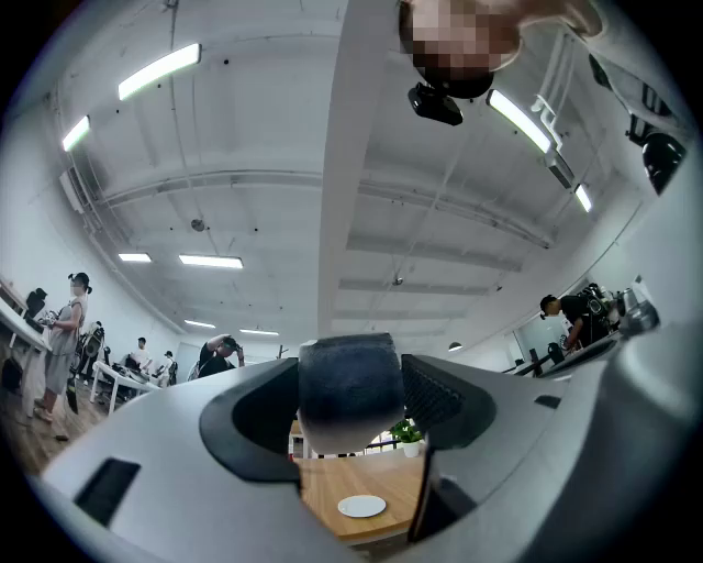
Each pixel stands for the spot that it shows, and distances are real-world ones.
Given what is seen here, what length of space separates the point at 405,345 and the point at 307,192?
777.4cm

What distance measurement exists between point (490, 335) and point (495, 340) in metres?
0.344

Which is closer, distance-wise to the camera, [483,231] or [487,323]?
[483,231]

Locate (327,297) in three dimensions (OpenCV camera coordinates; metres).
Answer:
(-0.251, 0.207, 1.844)

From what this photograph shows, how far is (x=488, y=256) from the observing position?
3668mm

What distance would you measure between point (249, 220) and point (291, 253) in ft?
3.488

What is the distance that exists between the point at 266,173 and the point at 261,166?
0.369ft

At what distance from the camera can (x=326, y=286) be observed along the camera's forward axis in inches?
65.71

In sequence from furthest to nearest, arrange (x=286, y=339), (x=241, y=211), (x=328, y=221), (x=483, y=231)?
(x=286, y=339) > (x=483, y=231) > (x=241, y=211) > (x=328, y=221)

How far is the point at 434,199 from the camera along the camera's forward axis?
2208 mm

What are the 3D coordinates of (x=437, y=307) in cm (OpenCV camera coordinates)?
(318.2, 103.0, 558.4)

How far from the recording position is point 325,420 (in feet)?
0.274

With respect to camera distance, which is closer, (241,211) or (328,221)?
(328,221)

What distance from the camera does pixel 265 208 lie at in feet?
8.245

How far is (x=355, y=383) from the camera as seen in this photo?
0.091m

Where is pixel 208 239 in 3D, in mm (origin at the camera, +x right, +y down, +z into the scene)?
(-3001, -844, 2828)

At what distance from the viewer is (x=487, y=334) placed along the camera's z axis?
5372 millimetres

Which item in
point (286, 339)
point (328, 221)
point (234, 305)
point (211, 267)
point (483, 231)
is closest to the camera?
point (328, 221)

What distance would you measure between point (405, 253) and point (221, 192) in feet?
11.753

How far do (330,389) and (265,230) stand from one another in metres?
3.348

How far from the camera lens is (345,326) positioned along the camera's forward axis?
6.144 metres

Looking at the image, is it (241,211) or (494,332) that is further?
(494,332)

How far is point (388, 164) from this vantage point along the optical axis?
1938 millimetres
